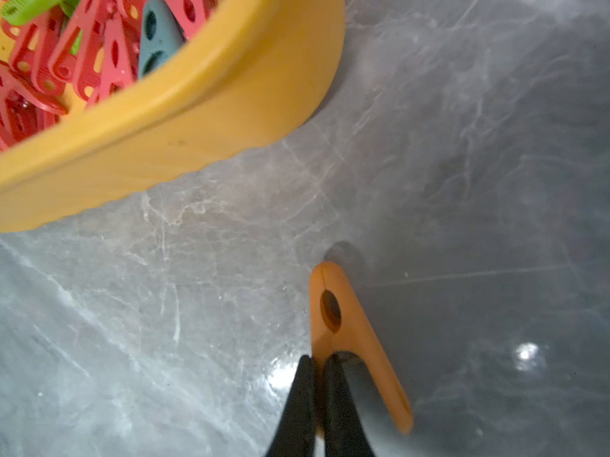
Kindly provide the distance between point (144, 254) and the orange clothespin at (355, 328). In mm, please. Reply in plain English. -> Estimated: 109mm.
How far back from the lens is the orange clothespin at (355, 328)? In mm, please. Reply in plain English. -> I'd estimate 91mm.
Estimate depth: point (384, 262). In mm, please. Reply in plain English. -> Maybe 97mm.
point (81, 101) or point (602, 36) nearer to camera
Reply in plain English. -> Going with point (602, 36).
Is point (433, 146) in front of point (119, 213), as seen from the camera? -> Yep
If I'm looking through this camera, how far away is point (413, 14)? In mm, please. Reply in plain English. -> Roughly 93mm.
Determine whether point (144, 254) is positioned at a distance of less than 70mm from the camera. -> Nope
